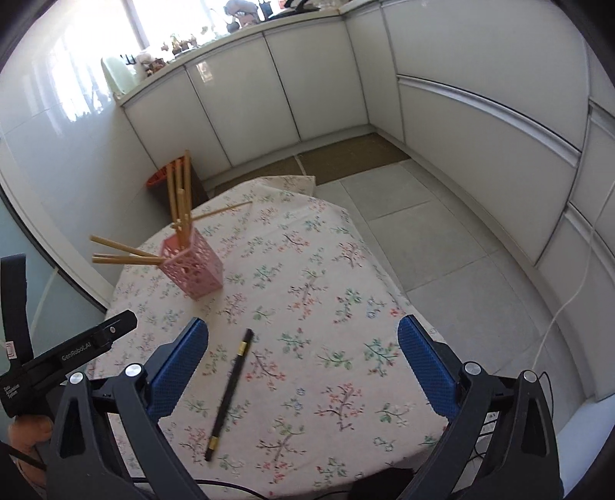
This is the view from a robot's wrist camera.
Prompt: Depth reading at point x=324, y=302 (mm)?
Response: 319

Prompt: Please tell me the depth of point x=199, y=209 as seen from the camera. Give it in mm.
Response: 579

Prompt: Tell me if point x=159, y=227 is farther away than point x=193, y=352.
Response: Yes.

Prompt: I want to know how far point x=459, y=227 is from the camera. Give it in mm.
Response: 643

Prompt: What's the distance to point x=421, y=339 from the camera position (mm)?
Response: 84

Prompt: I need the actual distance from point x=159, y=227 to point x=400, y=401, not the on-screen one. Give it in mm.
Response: 1203

